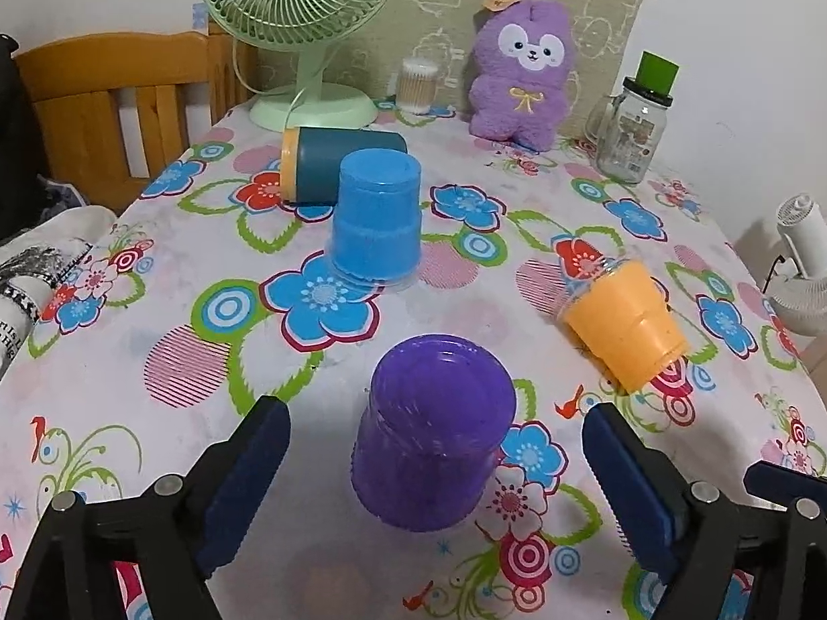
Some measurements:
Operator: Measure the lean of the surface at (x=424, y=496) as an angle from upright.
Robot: about 7 deg
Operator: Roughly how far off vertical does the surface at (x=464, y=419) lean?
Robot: about 84 deg
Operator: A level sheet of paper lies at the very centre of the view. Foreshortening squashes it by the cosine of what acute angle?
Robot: about 44 deg
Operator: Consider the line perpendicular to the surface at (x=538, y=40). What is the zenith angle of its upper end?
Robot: about 50 deg
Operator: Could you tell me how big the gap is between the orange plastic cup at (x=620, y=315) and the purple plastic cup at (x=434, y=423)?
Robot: about 11.8 centimetres
